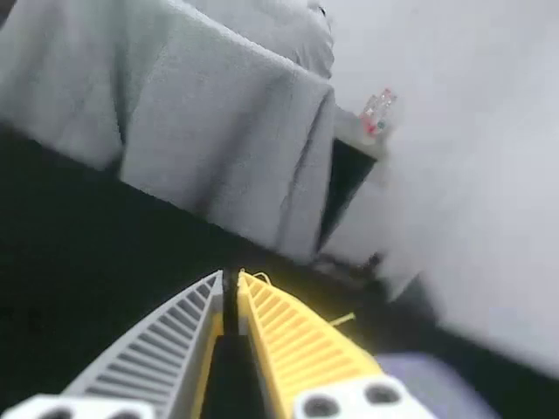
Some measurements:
* **relative depth the spot at pixel (372, 48) wrt the spot at pixel (306, 126):** 41 inches.
* **measured depth of the spot at pixel (173, 275):** 17 inches.
* **sensor-to-spot at pixel (65, 273) distance:** 16 inches.
* **the spot at pixel (454, 70) distance from viewpoint:** 61 inches.
* **the spot at pixel (43, 335) depth from viewpoint:** 13 inches.
* **range to the spot at pixel (376, 341):** 16 inches.
